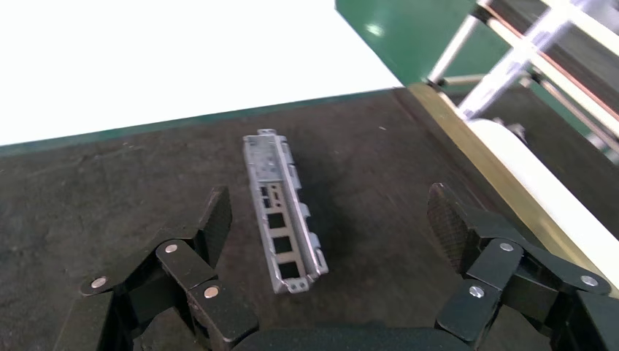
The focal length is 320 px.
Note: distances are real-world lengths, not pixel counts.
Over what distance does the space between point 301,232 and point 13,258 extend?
178 millimetres

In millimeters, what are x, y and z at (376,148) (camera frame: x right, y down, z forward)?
(70, -33, 336)

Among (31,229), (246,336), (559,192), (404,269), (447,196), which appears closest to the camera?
(246,336)

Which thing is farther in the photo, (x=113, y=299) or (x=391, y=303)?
(x=391, y=303)

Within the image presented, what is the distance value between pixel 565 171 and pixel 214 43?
1.251 m

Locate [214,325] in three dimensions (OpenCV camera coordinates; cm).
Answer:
(-2.3, 3.5, 7.5)

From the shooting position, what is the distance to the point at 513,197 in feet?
1.111

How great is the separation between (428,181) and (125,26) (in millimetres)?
380

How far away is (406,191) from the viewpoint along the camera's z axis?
0.311 metres

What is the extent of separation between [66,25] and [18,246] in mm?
258

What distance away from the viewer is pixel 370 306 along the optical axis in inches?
9.24

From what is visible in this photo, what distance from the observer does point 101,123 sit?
28.7 centimetres

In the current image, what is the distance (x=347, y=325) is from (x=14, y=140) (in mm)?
294

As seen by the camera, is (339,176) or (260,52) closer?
(339,176)

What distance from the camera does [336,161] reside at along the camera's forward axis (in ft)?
1.016

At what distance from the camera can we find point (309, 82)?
439 millimetres

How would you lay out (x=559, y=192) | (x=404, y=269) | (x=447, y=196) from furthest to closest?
(x=559, y=192) > (x=404, y=269) > (x=447, y=196)

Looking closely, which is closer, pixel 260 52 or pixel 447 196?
pixel 447 196

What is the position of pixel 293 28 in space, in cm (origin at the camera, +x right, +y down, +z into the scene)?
(-2.5, -23.1, 48.7)

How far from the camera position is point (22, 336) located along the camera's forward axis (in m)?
0.172

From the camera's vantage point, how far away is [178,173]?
0.254 meters

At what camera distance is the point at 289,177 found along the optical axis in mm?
256

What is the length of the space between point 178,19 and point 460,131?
1.237 feet
